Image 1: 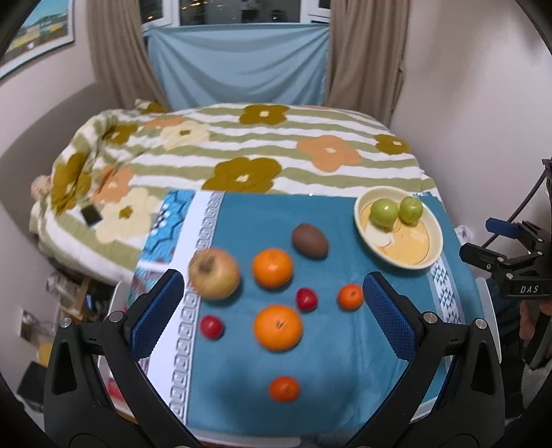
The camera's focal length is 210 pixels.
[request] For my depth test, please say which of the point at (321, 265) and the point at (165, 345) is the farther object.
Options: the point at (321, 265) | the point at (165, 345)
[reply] the point at (321, 265)
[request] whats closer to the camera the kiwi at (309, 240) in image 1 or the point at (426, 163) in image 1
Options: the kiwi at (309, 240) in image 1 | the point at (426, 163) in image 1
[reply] the kiwi at (309, 240) in image 1
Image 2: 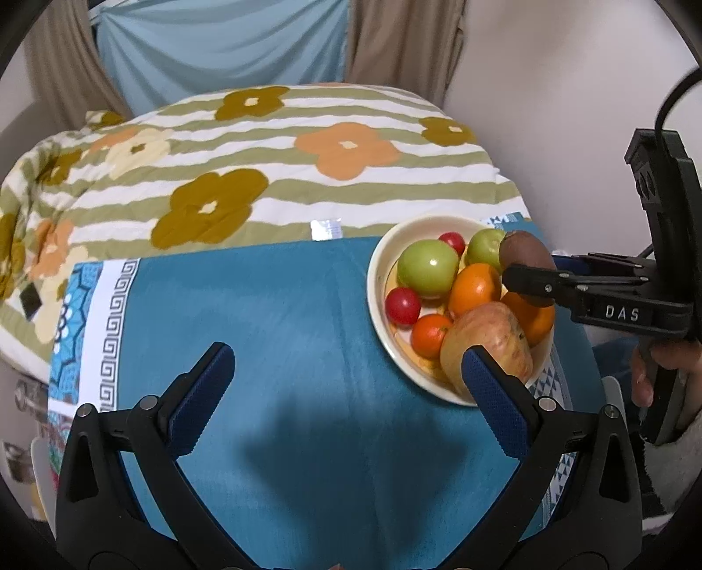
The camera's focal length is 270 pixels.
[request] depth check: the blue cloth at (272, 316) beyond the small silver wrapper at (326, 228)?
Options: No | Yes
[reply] No
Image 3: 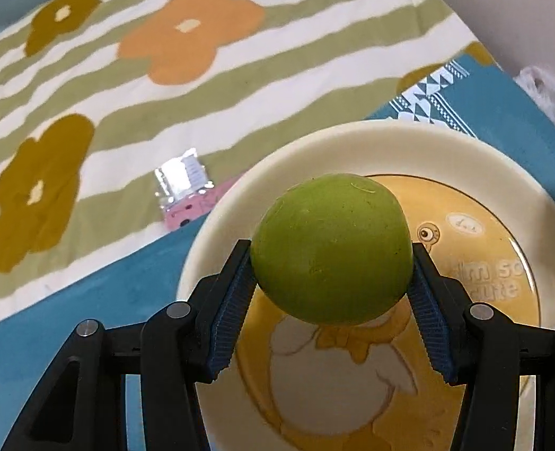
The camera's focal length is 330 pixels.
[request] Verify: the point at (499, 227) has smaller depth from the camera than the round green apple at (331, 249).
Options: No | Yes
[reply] No
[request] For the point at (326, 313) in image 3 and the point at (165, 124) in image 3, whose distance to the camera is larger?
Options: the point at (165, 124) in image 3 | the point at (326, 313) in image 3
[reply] the point at (165, 124) in image 3
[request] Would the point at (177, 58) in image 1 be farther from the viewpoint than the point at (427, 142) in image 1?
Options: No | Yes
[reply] Yes
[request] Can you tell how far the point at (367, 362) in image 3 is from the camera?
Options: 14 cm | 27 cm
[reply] 14 cm
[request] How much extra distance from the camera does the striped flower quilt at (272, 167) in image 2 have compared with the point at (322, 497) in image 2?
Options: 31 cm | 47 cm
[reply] 47 cm
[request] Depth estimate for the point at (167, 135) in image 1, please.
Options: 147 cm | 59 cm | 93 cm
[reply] 93 cm
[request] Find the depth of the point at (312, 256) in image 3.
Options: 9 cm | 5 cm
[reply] 9 cm
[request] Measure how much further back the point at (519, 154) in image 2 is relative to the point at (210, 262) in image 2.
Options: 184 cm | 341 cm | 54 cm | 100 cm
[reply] 54 cm
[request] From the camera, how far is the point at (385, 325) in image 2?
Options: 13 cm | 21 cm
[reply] 21 cm
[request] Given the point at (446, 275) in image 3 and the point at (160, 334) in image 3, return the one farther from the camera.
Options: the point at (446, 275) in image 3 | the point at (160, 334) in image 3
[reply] the point at (446, 275) in image 3
